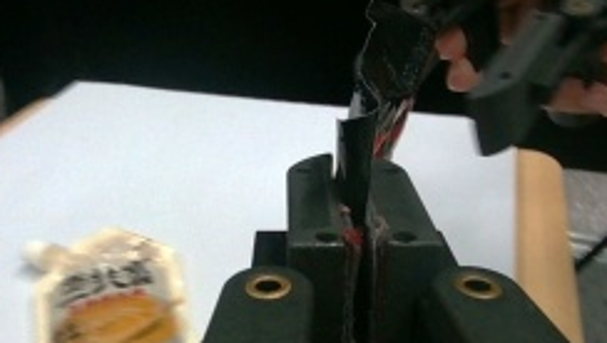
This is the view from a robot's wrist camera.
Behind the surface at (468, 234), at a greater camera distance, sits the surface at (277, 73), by 83 centimeters.
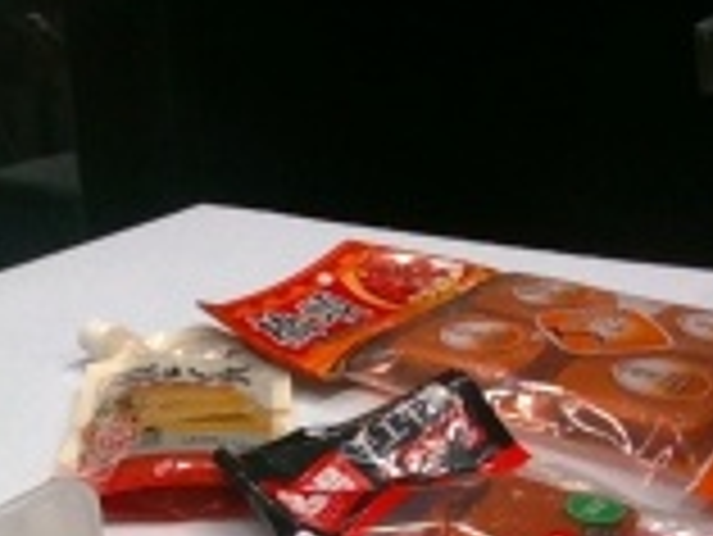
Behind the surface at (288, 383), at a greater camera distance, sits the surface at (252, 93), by 114 centimeters.
